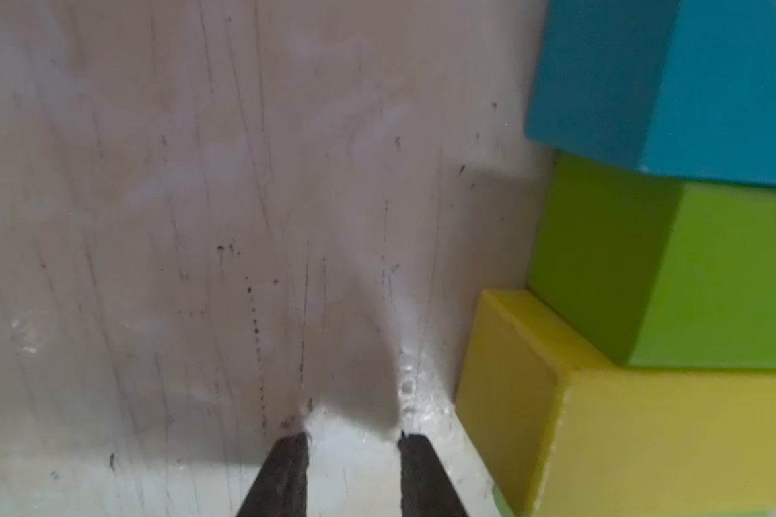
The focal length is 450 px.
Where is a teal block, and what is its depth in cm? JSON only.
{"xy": [670, 81], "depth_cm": 6.1}
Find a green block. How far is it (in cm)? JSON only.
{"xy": [692, 274], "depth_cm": 6.9}
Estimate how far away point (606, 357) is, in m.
0.08
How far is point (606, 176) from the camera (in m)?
0.08
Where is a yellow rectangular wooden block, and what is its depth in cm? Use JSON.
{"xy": [603, 442], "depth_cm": 7.6}
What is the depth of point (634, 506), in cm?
8.1
